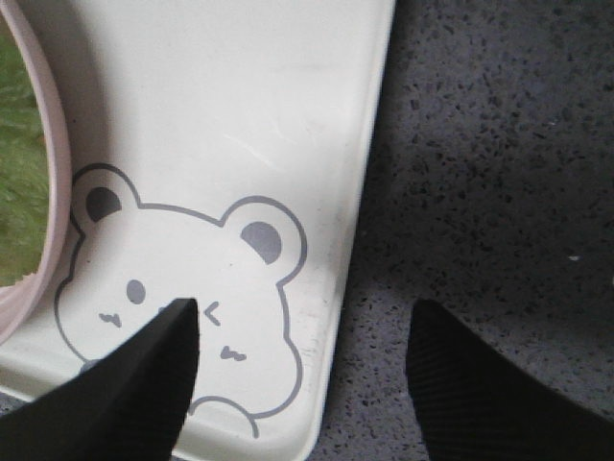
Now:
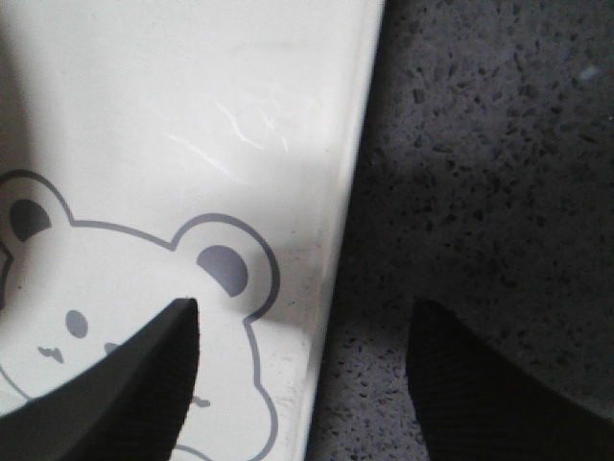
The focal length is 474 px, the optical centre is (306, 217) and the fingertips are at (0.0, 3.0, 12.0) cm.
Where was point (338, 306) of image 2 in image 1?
[353, 271]
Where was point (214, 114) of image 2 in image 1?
[259, 118]
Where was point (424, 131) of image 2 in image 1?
[419, 130]
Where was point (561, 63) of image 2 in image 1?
[517, 81]
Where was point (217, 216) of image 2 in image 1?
[258, 198]
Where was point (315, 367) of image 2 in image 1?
[334, 324]
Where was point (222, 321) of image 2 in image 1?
[258, 284]
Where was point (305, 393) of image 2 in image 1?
[326, 347]
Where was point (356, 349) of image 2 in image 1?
[367, 307]
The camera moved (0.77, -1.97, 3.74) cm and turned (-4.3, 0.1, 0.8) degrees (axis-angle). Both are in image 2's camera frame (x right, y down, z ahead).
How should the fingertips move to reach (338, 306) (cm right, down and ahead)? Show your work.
In image 1: (353, 271)
Lens distortion: small
Without the rotation = (353, 271) rotated by (4.3, -0.1, -0.8) degrees = (352, 235)
Disparity in y = 235 - 306 = -71 px
Pixels from centre = 235 - 217 = 18 px
Depth = (focal length * move down - pixels from centre * move ahead) / disparity = (474 * (-1.97) - 18 * 3.74) / (-71) = (-933.78 - 67.32) / (-71) = -1001.1 / (-71) = 14.1 cm
Right of the camera = (x - centre x) * depth / focal length = (338 - 306) * 14.1 / 474 = 1.0 cm
Down from the camera = (y - centre y) * depth / focal length = (306 - 217) * 14.1 / 474 = 2.6 cm
Offset = (right, down, depth) - fingertips = (1.0, 2.6, 14.1) - (0.0, 3.0, 12.0) = (1.0, -0.4, 2.1) cm
Between the fingers? no
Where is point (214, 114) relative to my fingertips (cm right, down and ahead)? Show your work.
In image 1: (259, 118)
Lens distortion: small
Without the rotation = (259, 118) rotated by (4.3, -0.1, -0.8) degrees = (256, 81)
Disparity in x = 256 - 214 = 42 px
Pixels from centre = 256 - 306 = -50 px
Depth = (focal length * move right - pixels from centre * move ahead) / disparity = (474 * 0.77 - (-50) * 3.74) / 42 = (364.98 - (-187)) / 42 = 551.98 / 42 = 13.1 cm
Right of the camera = (x - centre x) * depth / focal length = (214 - 306) * 13.1 / 474 = -2.5 cm
Down from the camera = (y - centre y) * depth / focal length = (114 - 217) * 13.1 / 474 = -2.8 cm
Offset = (right, down, depth) - fingertips = (-2.5, -2.8, 13.1) - (0.0, 3.0, 12.0) = (-2.5, -5.8, 1.1) cm
Between the fingers? no
